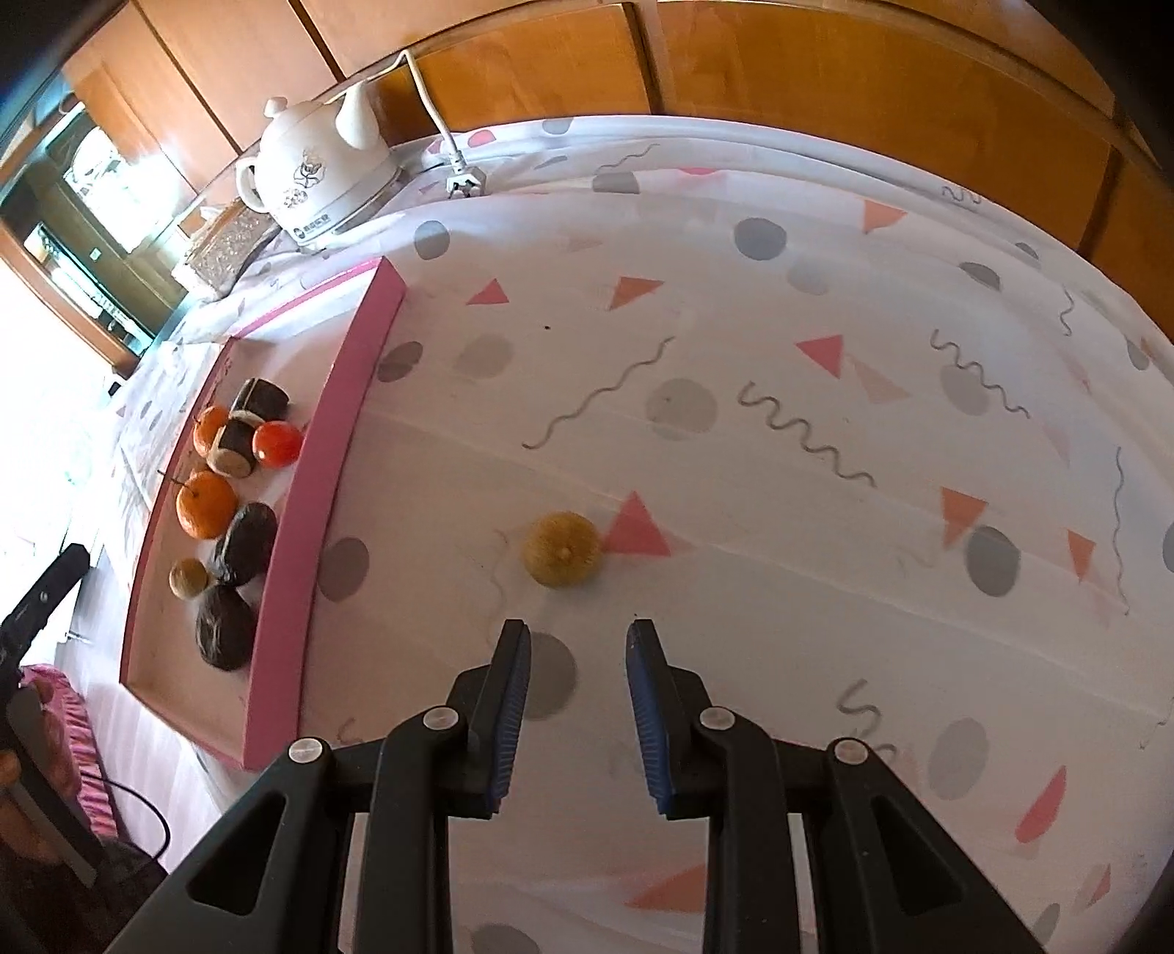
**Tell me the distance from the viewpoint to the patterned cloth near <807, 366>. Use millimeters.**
About 178 mm.

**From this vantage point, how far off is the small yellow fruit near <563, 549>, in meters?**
About 0.150 m.

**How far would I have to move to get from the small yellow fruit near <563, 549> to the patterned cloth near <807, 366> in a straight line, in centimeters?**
About 13.7 cm.

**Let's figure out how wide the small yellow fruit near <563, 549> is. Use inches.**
About 1.1 in.

